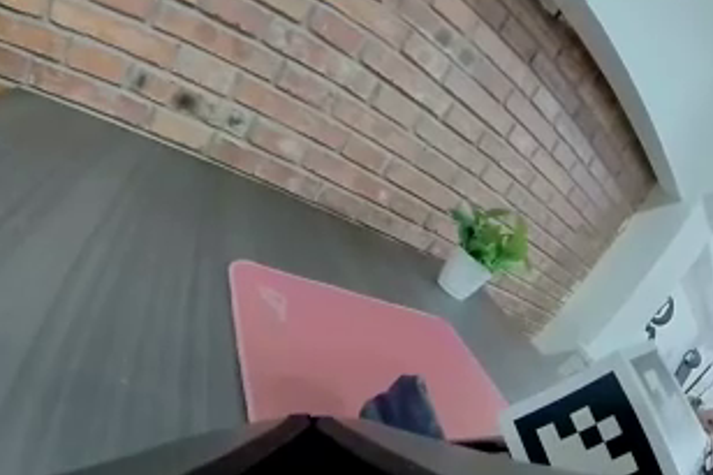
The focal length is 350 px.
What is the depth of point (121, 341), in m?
0.237
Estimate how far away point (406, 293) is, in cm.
60.8
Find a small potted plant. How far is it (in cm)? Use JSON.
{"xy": [494, 235], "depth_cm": 69.6}
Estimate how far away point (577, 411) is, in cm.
12.2
